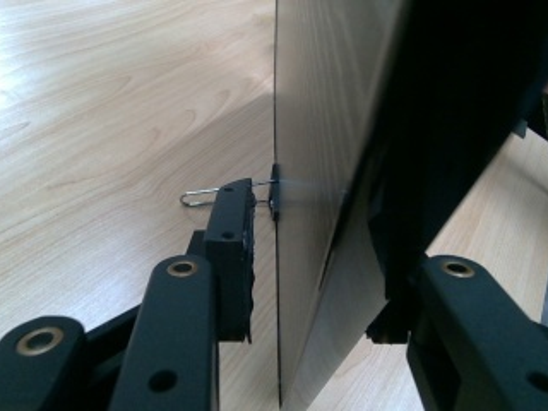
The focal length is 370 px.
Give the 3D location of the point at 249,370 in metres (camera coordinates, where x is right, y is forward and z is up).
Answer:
(-0.015, 0.226, -0.101)

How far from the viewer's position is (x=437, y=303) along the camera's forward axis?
0.236 ft

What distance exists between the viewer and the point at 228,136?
1.080 feet

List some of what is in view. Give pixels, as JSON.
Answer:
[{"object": "small wire binder clip", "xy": [276, 192]}]

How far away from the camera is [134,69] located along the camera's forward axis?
13.23 inches

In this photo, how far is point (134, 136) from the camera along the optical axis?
0.966 ft

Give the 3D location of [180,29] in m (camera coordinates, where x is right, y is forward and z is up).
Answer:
(-0.100, 0.392, 0.188)

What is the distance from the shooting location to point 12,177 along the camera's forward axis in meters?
0.242

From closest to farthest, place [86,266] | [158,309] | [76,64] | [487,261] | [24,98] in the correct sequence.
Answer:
[158,309] < [86,266] < [24,98] < [76,64] < [487,261]

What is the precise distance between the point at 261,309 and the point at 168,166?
0.428 feet

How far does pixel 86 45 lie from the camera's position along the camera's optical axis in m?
0.333

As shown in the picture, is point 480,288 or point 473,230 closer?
point 480,288

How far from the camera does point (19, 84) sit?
28.5 centimetres

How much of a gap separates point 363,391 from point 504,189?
0.302 m

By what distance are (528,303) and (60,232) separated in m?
0.383

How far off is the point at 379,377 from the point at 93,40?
37.3cm

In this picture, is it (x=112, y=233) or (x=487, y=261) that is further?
(x=487, y=261)

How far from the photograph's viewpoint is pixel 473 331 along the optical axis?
6.2cm
